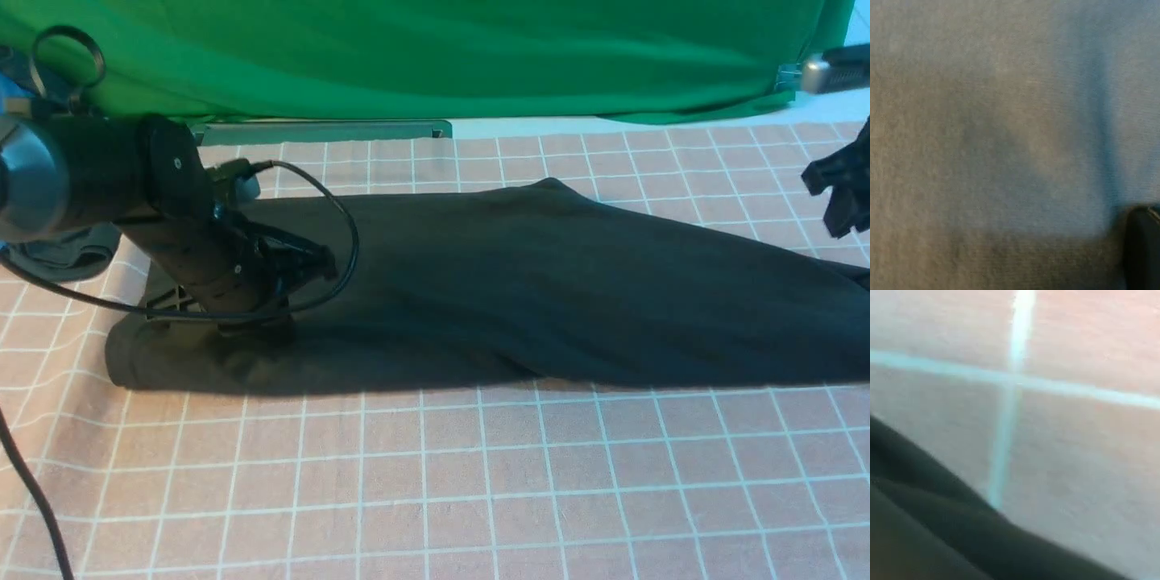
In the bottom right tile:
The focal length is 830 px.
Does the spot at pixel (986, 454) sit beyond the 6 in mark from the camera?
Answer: yes
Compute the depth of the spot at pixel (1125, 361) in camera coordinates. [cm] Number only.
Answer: 19.7
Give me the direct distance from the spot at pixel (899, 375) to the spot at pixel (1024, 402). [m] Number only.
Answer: 0.030
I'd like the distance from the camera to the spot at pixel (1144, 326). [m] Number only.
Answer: 0.197
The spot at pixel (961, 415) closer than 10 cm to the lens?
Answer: no
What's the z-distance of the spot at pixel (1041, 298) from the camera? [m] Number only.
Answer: 0.195
